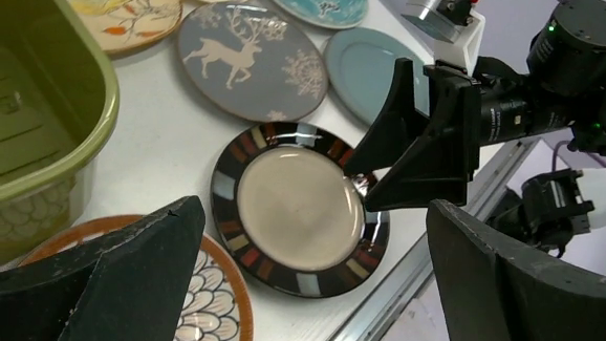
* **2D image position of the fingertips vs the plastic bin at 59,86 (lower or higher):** lower
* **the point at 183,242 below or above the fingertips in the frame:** below
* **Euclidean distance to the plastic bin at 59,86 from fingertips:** 33 centimetres
